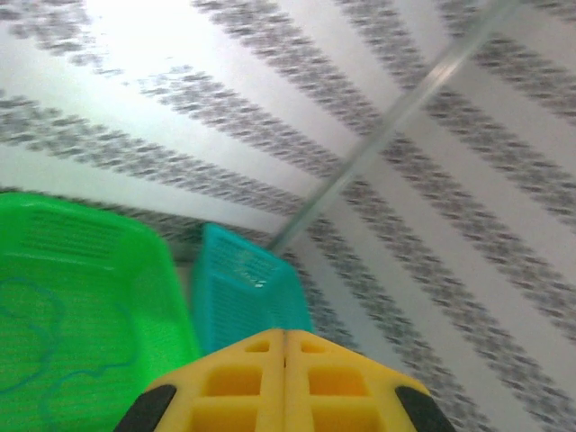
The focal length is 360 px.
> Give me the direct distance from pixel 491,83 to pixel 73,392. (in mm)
Around 888 mm
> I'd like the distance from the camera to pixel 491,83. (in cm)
Around 71.0 cm
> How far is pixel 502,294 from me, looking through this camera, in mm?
Around 656 mm
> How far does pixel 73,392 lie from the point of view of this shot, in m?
Around 0.439 m
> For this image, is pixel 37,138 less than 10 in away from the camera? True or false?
False
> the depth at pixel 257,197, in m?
Around 0.794 m
